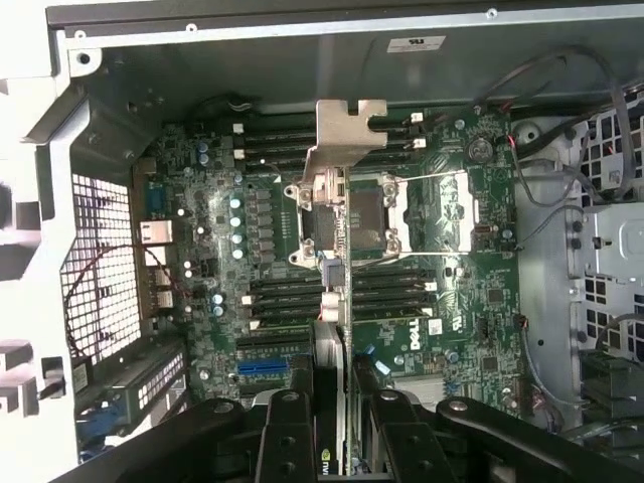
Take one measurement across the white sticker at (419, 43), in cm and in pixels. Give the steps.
Physical span: about 3.0 cm
Endpoints: (388, 46), (442, 42)
Span in the image = sqrt((442 - 388)^2 + (46 - 42)^2) = 54 px
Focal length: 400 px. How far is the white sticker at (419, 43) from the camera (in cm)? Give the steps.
Distance from the camera = focal length * physical span / span in the image = 400 * 3.0 / 54 = 22.2 cm
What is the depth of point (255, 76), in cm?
25.9
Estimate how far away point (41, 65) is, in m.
0.18
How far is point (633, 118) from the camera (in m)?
0.29
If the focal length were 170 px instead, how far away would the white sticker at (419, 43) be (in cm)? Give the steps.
Distance from the camera = focal length * physical span / span in the image = 170 * 3.0 / 54 = 9.4 cm
